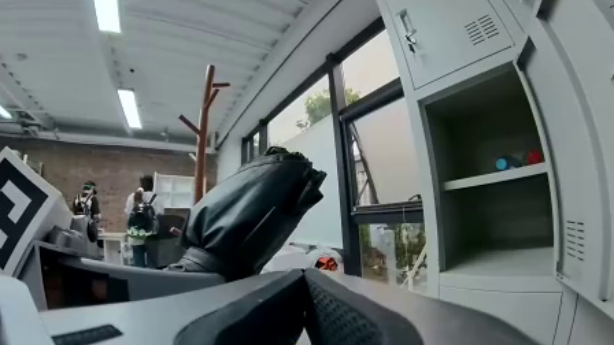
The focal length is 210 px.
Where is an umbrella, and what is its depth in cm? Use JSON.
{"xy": [251, 211], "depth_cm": 16.8}
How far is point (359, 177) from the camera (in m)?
1.60
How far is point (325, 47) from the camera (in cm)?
182.6
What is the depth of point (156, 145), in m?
3.65
